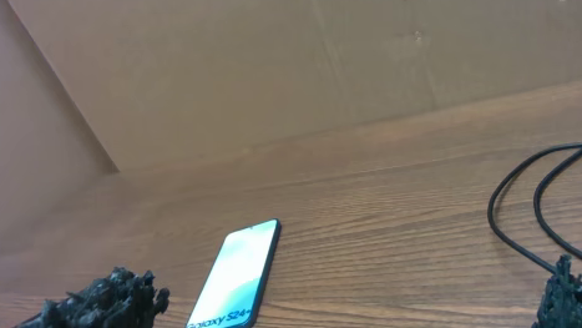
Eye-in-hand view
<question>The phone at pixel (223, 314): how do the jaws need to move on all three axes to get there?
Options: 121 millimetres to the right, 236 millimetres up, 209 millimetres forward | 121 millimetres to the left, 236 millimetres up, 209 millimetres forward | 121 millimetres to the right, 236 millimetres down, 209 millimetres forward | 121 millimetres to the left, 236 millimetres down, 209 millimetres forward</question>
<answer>121 millimetres to the left, 236 millimetres down, 209 millimetres forward</answer>
